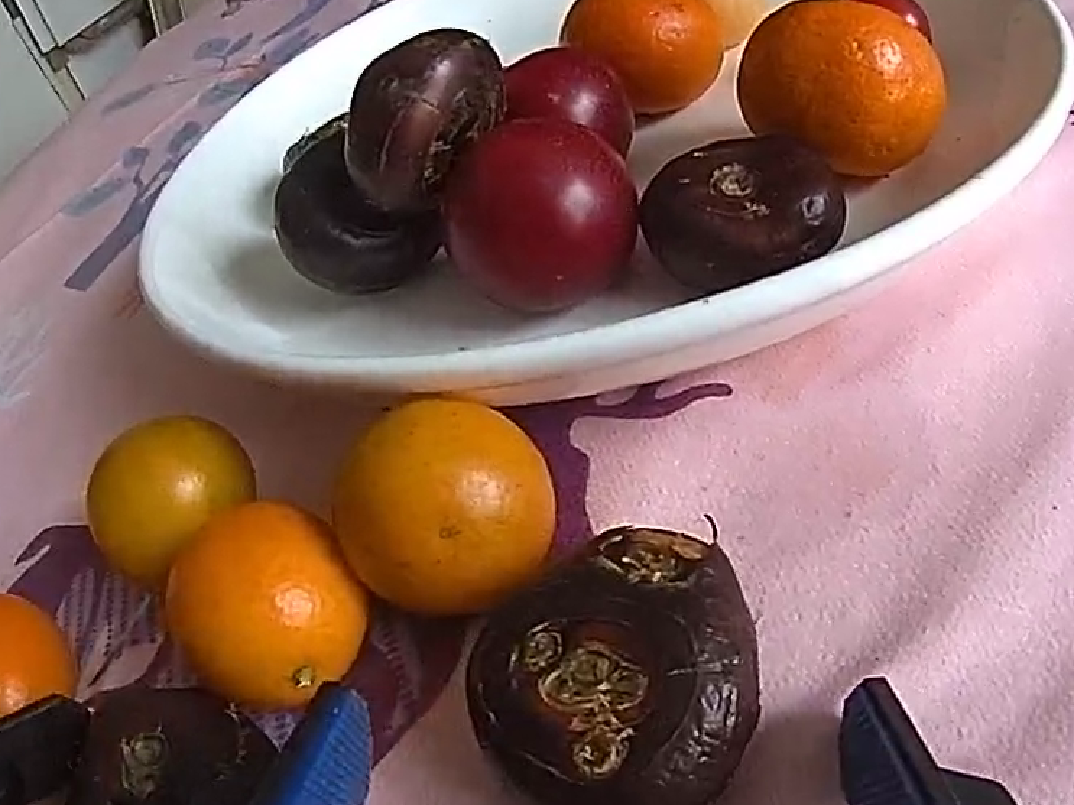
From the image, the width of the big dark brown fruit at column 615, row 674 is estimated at 4 cm.
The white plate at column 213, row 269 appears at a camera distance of 21 cm.
